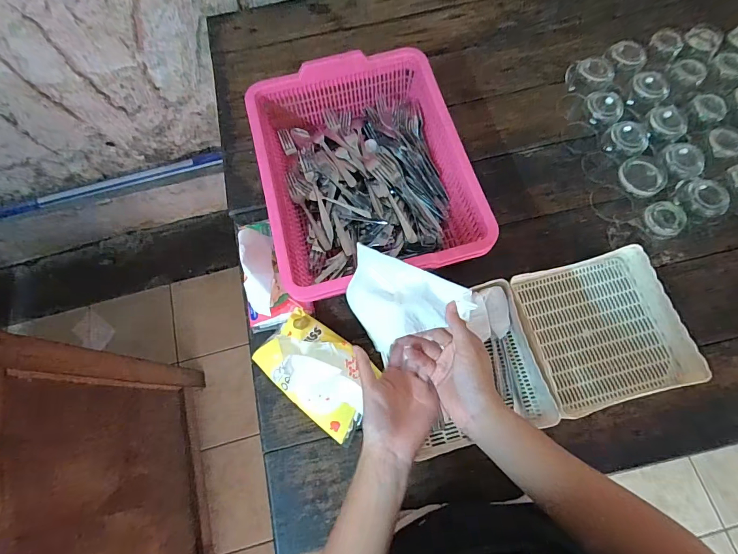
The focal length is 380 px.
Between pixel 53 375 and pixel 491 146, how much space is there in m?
0.912

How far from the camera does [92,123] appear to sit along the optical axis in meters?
1.107

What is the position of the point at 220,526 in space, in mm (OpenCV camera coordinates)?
(-428, 721, 1104)

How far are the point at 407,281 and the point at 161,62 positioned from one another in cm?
100.5

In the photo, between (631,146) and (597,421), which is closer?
(597,421)

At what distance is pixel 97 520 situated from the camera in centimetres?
72.0

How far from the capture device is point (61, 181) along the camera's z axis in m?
1.283

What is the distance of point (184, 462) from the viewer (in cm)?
103.3

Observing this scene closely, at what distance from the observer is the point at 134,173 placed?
1327 millimetres

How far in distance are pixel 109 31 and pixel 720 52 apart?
1.244 meters

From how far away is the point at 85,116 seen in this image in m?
1.087

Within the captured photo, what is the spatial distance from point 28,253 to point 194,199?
668mm

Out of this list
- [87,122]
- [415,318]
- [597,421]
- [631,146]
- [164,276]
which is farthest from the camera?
[164,276]

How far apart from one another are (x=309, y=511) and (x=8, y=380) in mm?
529

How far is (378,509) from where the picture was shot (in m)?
0.342

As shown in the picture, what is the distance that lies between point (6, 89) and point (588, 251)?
54.51 inches

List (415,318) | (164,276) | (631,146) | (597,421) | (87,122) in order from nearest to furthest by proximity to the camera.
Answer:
(415,318) < (597,421) < (631,146) < (87,122) < (164,276)

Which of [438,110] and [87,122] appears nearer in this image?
[438,110]

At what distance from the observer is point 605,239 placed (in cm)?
65.0

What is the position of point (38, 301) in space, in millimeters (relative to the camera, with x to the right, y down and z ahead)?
(-1229, 91, 1426)

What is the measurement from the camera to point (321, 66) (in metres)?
0.633

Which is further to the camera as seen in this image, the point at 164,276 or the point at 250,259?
the point at 164,276

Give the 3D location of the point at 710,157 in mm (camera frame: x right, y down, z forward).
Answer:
(536, -188, 606)
